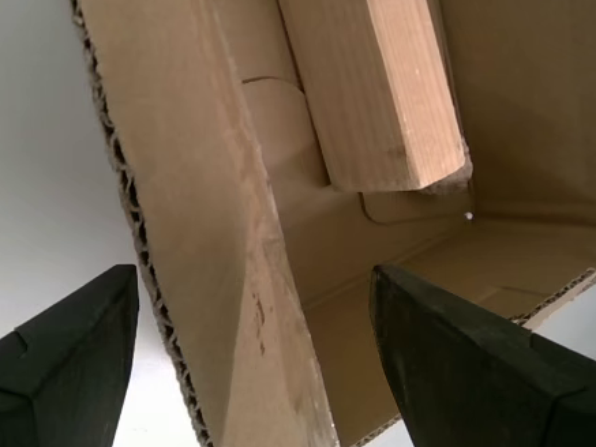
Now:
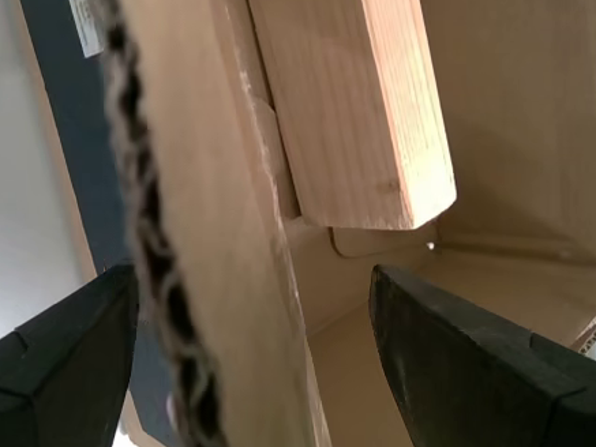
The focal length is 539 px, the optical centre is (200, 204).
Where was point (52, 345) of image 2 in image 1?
on the gripper
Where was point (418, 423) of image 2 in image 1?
on the gripper
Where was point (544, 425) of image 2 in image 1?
on the gripper
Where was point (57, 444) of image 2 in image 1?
on the gripper
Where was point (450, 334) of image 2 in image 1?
on the gripper
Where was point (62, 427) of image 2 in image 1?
on the gripper
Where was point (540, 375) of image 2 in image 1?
on the gripper
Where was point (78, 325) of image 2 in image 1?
on the gripper
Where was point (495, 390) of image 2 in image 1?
on the gripper
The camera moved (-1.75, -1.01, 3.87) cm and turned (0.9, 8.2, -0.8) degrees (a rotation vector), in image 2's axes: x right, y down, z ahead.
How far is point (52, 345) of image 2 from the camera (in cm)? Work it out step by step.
Same point in image 1: it moves with the camera, so can't triangulate
Estimated depth ≈ 7.0 cm
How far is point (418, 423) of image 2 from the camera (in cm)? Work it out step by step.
Same point in image 1: it moves with the camera, so can't triangulate
Estimated depth ≈ 8.7 cm
